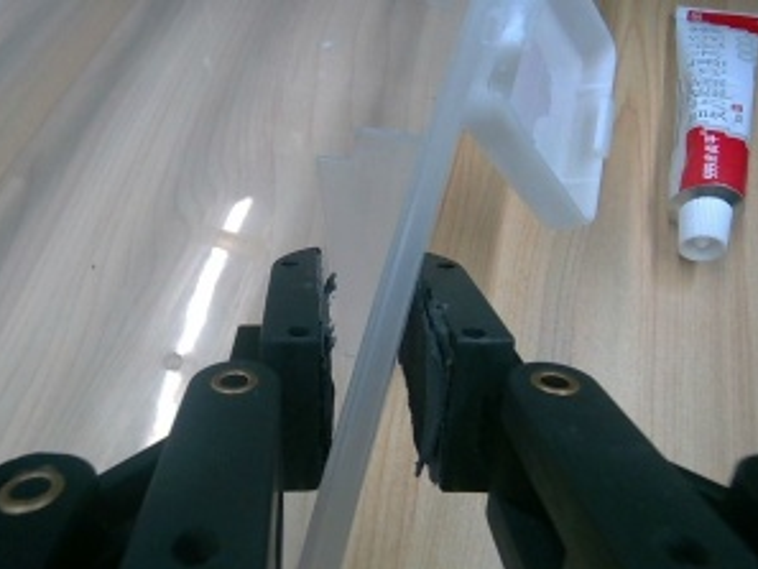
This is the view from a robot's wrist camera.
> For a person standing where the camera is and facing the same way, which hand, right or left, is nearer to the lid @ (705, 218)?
right
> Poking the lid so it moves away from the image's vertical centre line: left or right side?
left
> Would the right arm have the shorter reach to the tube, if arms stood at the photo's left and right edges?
yes
